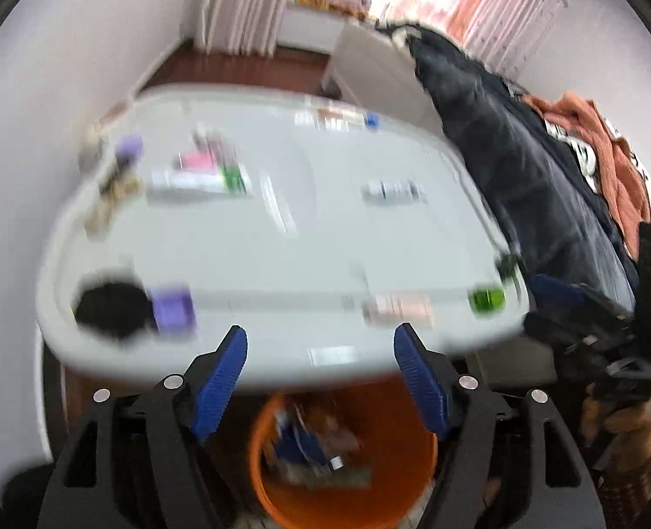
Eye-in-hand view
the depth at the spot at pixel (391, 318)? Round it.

25 cm

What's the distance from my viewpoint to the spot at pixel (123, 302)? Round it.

15 cm

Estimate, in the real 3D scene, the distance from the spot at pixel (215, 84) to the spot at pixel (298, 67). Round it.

69 cm

